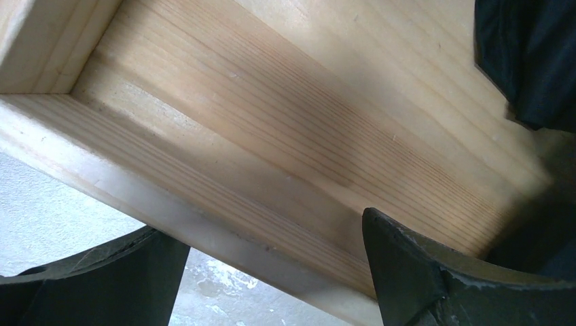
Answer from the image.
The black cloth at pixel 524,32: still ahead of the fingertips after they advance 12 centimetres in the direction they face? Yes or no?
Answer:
no
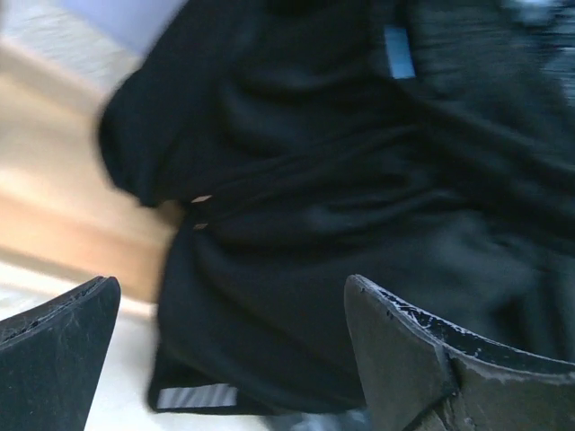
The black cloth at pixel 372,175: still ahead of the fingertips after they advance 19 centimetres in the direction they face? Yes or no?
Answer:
no
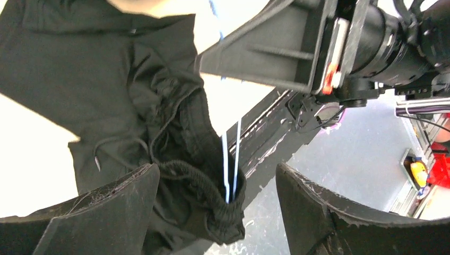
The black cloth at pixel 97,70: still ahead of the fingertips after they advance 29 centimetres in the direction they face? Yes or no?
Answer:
no
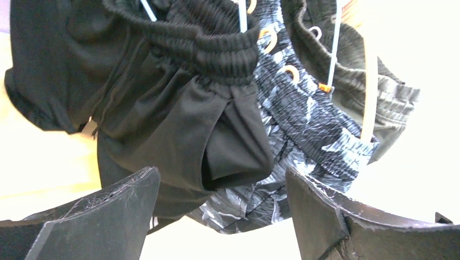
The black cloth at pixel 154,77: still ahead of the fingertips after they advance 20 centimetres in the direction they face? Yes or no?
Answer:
no
